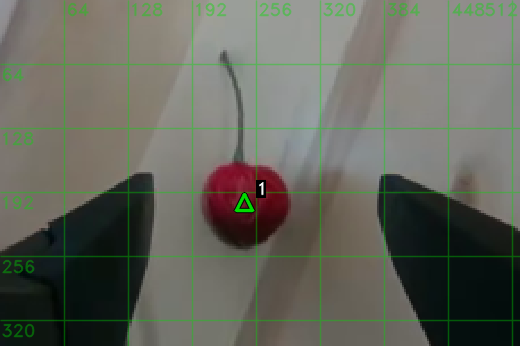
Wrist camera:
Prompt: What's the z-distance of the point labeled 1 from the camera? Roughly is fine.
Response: Approx. 11 cm.

